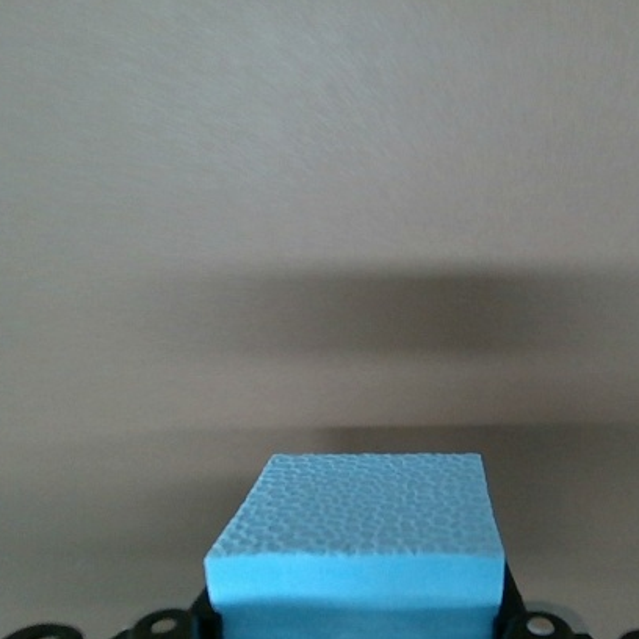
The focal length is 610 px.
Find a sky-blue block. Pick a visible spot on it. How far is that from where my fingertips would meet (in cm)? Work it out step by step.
Where the fingertips would meet: pixel (369, 568), depth ≈ 16.4 cm
Sky-blue block: pixel (356, 567), depth ≈ 11.5 cm
Forward = object depth - fingertip depth = 11.5 - 16.4 = -4.9 cm
Right of the fingertips ≈ 0.1 cm
Down from the fingertips ≈ -1.9 cm
Total distance = √(forward² + right² + down²) = √((-4.9)² + 0.1² + (-1.9)²) = 5.3 cm
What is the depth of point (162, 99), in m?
0.18
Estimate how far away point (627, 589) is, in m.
0.24
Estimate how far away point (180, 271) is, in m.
0.20
